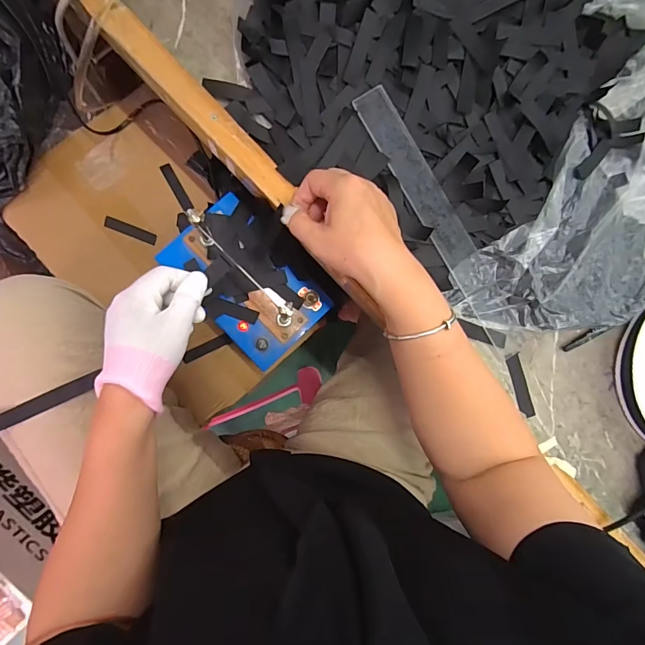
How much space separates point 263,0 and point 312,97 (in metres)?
0.106

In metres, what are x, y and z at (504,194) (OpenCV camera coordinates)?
(0.190, -0.134, 0.405)

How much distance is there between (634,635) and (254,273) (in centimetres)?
38.7

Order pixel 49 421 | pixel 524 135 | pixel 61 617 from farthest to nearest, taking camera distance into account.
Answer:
pixel 524 135 → pixel 49 421 → pixel 61 617

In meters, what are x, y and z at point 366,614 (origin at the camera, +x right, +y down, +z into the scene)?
(0.023, 0.154, 0.204)

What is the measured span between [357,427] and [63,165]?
53.3cm

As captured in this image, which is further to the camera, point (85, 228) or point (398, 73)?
point (85, 228)

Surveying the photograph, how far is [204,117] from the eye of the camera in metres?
0.355

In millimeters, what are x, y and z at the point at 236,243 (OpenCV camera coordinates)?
(-96, -88, 431)

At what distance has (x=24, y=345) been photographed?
0.362 m

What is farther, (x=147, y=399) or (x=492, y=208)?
(x=492, y=208)

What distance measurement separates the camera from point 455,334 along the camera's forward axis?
1.038ft

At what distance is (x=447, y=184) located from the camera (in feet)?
1.302

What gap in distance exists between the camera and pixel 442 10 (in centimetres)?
40.6

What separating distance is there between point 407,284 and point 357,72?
23.5 cm

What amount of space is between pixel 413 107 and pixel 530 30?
6.15 inches

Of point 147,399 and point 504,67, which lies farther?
point 504,67

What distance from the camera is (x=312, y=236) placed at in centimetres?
31.4

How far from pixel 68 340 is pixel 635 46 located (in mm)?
684

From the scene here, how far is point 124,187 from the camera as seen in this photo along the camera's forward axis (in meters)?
0.543

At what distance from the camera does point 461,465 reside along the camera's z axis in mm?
327

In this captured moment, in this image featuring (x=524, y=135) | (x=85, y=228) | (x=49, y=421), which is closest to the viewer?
(x=49, y=421)

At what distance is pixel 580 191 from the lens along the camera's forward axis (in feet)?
1.367
